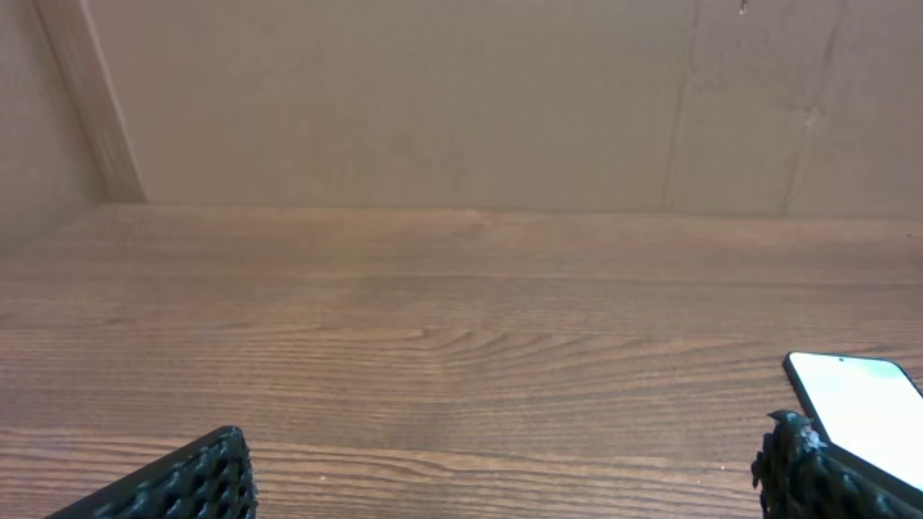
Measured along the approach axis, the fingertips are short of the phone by 17.9 centimeters.
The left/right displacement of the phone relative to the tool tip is 24.2 centimeters right.
